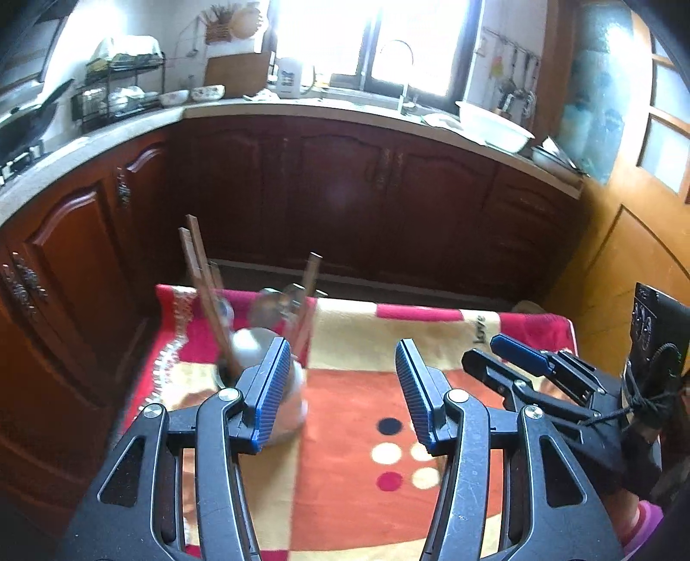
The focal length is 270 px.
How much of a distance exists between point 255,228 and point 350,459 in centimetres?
97.7

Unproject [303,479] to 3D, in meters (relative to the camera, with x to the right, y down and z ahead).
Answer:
(-0.046, 0.236, 0.253)

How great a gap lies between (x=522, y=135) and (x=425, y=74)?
2.211ft

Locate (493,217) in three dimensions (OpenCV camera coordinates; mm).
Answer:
(627, -268, 951)

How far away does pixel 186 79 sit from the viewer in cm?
97.8

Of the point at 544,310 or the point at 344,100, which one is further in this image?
the point at 344,100

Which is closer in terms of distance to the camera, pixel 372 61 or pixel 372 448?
pixel 372 448

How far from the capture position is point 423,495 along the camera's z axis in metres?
0.25

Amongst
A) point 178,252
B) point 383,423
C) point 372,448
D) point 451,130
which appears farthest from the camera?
point 178,252

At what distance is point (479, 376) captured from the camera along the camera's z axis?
151 mm

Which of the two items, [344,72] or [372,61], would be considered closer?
[372,61]

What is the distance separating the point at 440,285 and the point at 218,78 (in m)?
1.60

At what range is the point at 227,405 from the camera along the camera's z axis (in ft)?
0.24

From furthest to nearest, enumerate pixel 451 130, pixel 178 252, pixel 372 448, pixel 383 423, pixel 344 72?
pixel 344 72
pixel 178 252
pixel 451 130
pixel 383 423
pixel 372 448

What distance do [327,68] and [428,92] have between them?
1.874 ft

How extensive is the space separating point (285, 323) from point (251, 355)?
5.0 centimetres

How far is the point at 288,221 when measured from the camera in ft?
3.42

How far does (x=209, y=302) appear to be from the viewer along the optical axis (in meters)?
0.23

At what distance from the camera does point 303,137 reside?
81.3 cm

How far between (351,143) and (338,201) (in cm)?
23.2

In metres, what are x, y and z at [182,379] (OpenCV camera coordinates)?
(-0.233, 0.143, 0.321)

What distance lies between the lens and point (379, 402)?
0.35 meters

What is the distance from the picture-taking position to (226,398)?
7.5 cm
